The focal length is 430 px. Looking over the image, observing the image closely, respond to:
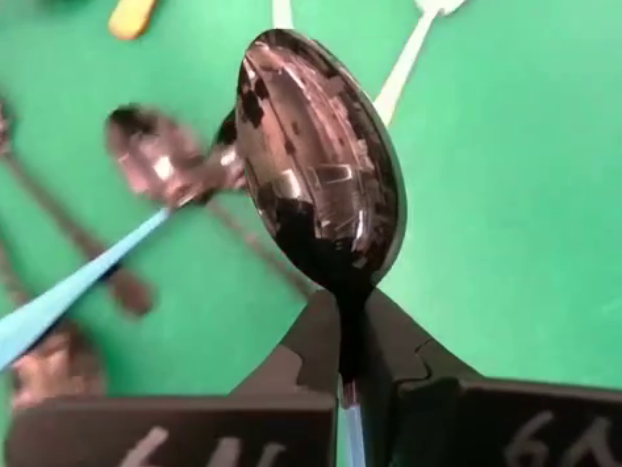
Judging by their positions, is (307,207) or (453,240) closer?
(307,207)

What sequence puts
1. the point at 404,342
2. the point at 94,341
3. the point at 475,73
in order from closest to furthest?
the point at 404,342 → the point at 94,341 → the point at 475,73

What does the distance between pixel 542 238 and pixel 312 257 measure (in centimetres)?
15.7

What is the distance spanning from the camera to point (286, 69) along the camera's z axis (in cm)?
9.3

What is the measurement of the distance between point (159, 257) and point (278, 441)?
0.18 metres

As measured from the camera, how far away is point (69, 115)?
219 millimetres

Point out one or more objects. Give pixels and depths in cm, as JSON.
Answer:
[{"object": "spoon", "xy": [318, 163], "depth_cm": 8.9}]

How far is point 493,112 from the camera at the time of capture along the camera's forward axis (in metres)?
0.22

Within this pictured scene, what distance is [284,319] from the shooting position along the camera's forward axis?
19.6 centimetres

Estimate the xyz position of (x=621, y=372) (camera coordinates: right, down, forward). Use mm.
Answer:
(137, 62, 192)

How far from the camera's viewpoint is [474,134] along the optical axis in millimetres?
219

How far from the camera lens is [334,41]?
23.1 cm

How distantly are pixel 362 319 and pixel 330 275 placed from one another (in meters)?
0.01

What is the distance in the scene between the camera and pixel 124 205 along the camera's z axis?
208mm

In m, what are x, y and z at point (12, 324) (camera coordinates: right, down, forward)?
(-0.134, 0.041, 0.184)

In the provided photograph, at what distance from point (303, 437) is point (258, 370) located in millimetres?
31

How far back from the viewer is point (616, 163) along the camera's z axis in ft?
0.71

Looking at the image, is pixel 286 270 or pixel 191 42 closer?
pixel 286 270
